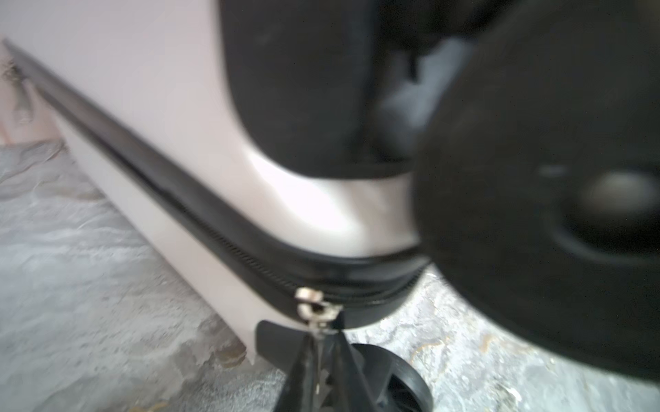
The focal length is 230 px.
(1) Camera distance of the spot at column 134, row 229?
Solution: Seen from the camera, the spot at column 134, row 229 lies at a depth of 23.0 cm.
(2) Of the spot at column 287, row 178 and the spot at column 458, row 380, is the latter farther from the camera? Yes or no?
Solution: Yes
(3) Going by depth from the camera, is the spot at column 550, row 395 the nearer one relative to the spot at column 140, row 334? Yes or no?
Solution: No
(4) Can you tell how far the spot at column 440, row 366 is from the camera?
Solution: By my estimate, the spot at column 440, row 366 is 20.2 cm from the camera.
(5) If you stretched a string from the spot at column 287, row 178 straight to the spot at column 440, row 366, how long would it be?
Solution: A straight line from the spot at column 287, row 178 to the spot at column 440, row 366 would be 22.2 cm long.
